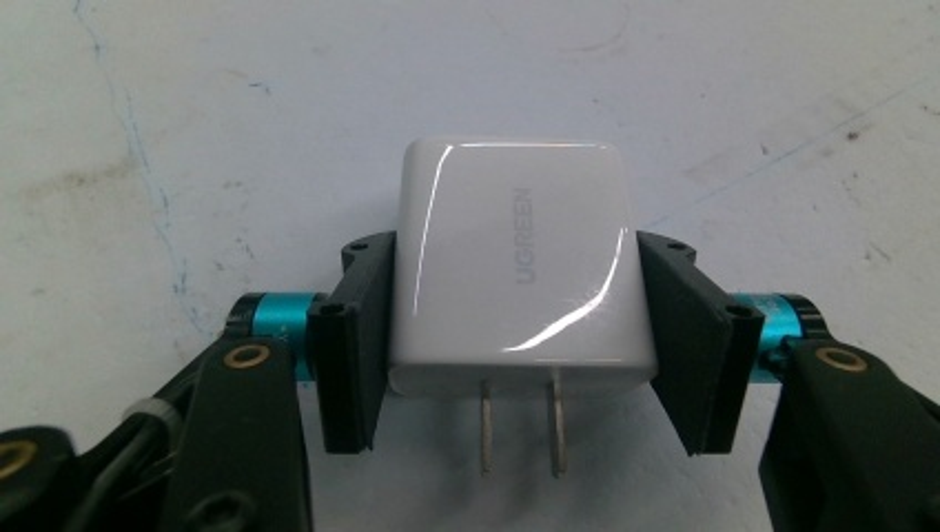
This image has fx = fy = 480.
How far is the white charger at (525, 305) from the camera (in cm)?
7.8
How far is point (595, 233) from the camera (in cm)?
8.3
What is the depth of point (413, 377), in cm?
7.9
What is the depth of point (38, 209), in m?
0.12
